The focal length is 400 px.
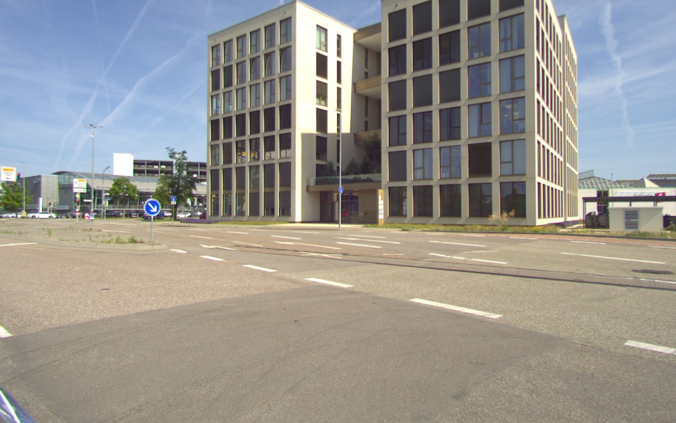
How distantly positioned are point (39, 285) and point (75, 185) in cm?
5760

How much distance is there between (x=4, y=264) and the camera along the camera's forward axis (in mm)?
11827

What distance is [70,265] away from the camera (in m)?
11.4

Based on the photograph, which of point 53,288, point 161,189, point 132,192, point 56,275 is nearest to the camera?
point 53,288

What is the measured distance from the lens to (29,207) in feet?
232

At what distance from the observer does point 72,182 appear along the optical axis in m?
54.0

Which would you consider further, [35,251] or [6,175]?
[6,175]

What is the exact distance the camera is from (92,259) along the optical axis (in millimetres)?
12891

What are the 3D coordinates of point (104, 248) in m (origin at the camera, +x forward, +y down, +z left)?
(15.34, 1.43, 10.13)

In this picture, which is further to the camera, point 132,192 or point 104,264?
point 132,192

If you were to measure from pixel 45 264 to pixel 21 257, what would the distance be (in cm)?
310

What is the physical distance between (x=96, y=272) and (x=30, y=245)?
39.1 ft

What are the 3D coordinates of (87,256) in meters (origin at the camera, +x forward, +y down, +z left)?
(13.73, 1.56, 9.69)

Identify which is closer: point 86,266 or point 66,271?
point 66,271

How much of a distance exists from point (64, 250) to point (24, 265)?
504cm

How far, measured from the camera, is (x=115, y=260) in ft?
41.9

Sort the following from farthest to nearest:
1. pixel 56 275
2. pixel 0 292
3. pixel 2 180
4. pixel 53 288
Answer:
pixel 2 180
pixel 56 275
pixel 53 288
pixel 0 292

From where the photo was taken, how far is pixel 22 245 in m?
18.8

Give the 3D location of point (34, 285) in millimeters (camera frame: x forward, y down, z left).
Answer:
(8166, 1535, 6935)

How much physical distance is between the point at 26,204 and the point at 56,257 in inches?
3026

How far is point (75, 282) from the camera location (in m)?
8.72

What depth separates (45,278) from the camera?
29.5 ft

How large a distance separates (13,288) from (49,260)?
18.5ft
